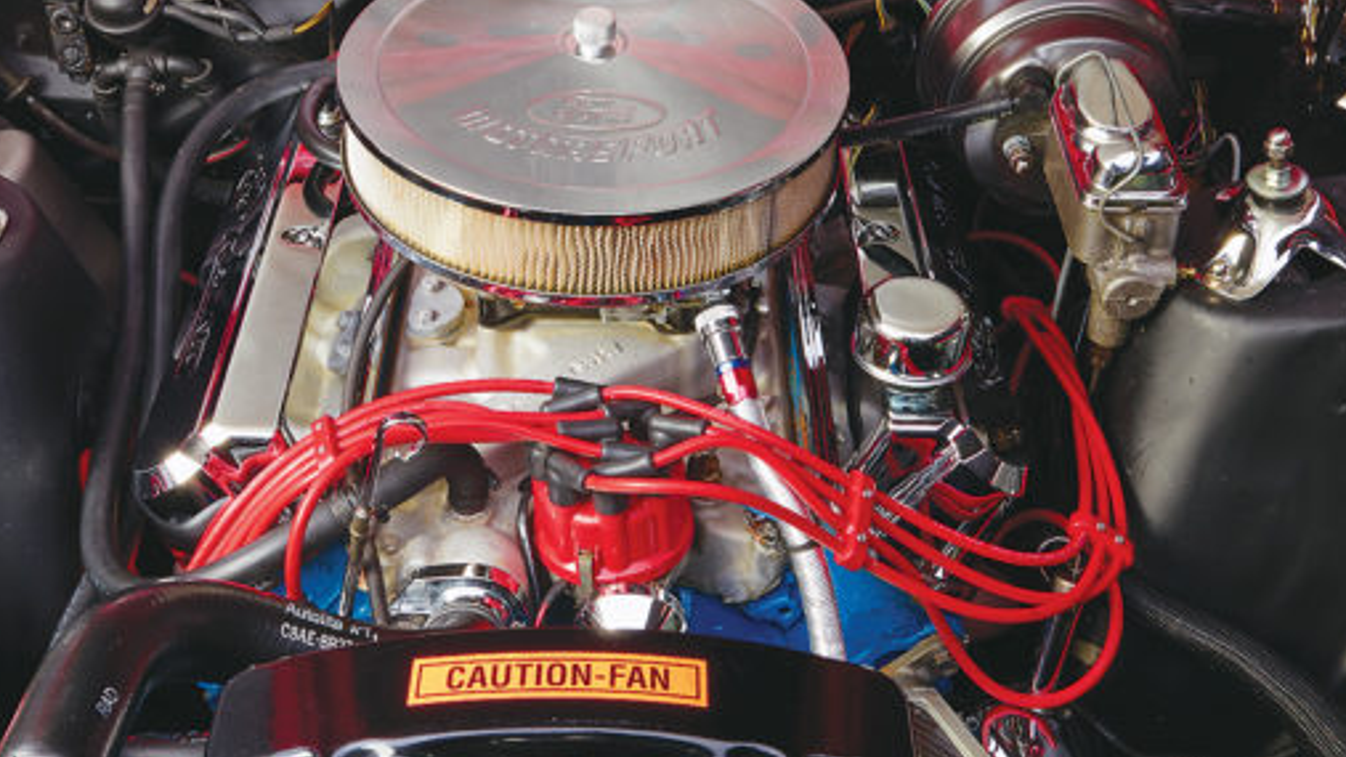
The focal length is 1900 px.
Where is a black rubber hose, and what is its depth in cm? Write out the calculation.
Location: (123, 362)
Edges: (99, 590), (144, 70)
Size in the image = sqrt((144 - 99)**2 + (590 - 70)**2) = 522 px
True size ~ 34.6 cm
Depth = focal length * true size / size in the image = 1900 * 34.6 / 522 = 125.9 cm
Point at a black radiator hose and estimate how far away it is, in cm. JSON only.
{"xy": [131, 673], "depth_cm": 101.2}
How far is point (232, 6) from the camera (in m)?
1.43
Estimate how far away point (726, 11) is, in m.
1.22
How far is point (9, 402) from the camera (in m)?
1.24
